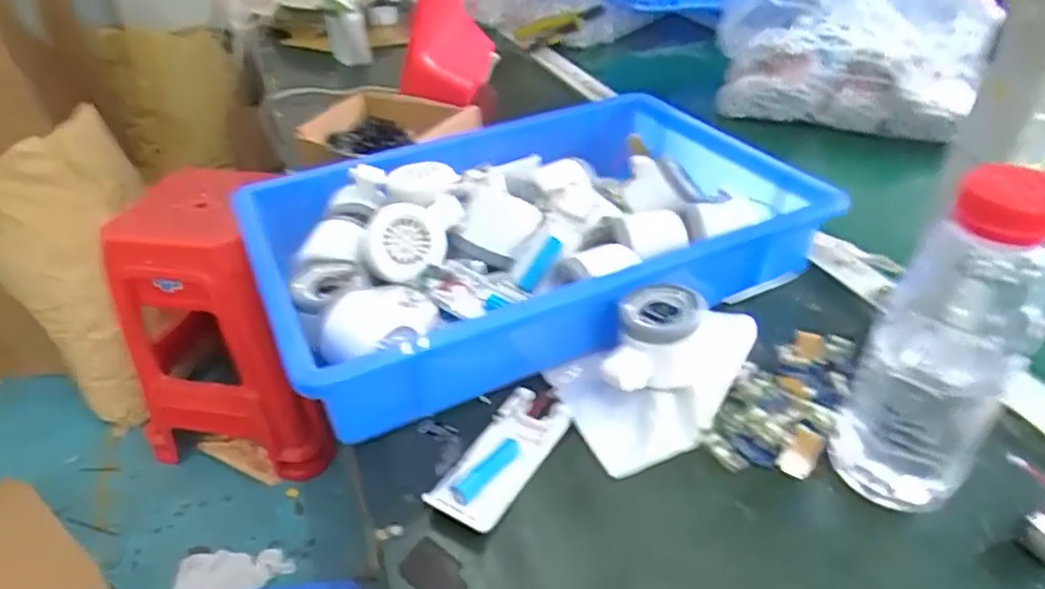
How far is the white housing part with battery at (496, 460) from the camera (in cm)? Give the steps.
Edge pixels: (557, 399), (452, 518)
Physical size ≈ 9.9 cm
Size in pixels = √((557 − 452)² + (518 − 399)²) = 159 px
Focal length ≈ 660 px
Depth = focal length × physical size / size in pixels = 660 × 9.9 / 159 = 41.1 cm
